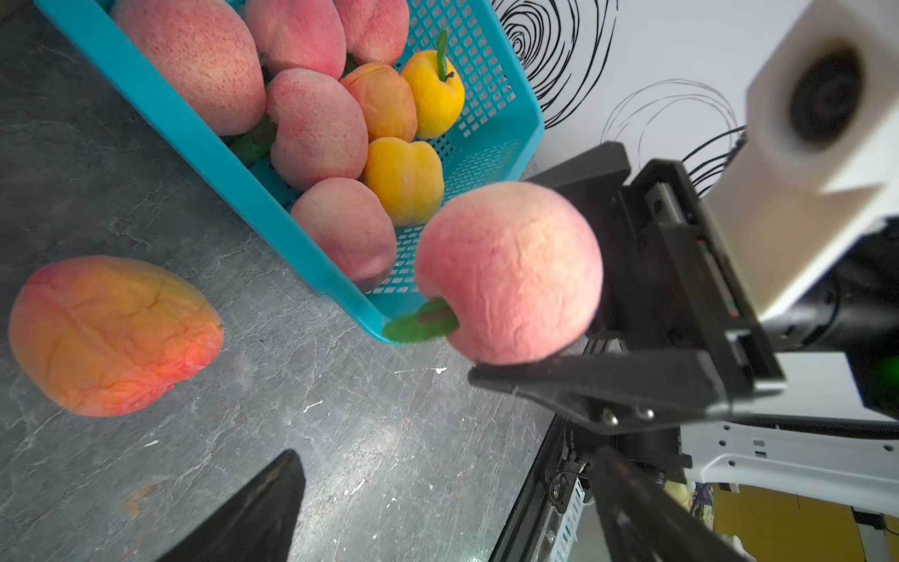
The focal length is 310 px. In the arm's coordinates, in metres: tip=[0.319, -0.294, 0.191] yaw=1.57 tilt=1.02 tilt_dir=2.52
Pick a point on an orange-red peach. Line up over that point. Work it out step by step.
Orange-red peach: pixel (111, 336)
Where the gripper would land: (269, 421)
Error right in the picture: about -0.084 m
Error up in the picture: about 0.041 m
Picture right, in the arm's axes = (cos(yaw), sin(yaw)) = (cos(1.57), sin(1.57)) = (0.001, 1.000)
Picture up, in the arm's axes = (-sin(yaw), cos(yaw)) = (-1.000, 0.001)
Move = error right * picture right + error up * picture up = -0.084 * (0.001, 1.000) + 0.041 * (-1.000, 0.001) = (-0.041, -0.084) m
Target = tip + move = (0.319, -0.294) + (-0.041, -0.084) = (0.278, -0.378) m
Length of the move = sqrt((-0.041)^2 + (-0.084)^2) = 0.093 m
Lined up already (within 0.02 m)? 0.093 >= 0.02, so no
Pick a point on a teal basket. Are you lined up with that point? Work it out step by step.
Teal basket: pixel (194, 140)
Where the gripper would land: (269, 421)
Error right in the picture: about -0.074 m
Error up in the picture: about 0.115 m
Picture right, in the arm's axes = (cos(yaw), sin(yaw)) = (cos(1.57), sin(1.57)) = (0.001, 1.000)
Picture up, in the arm's axes = (-sin(yaw), cos(yaw)) = (-1.000, 0.001)
Move = error right * picture right + error up * picture up = -0.074 * (0.001, 1.000) + 0.115 * (-1.000, 0.001) = (-0.115, -0.074) m
Target = tip + move = (0.319, -0.294) + (-0.115, -0.074) = (0.204, -0.368) m
Length of the move = sqrt((-0.115)^2 + (-0.074)^2) = 0.137 m
Lined up (within 0.02 m)? 0.137 >= 0.02, so no
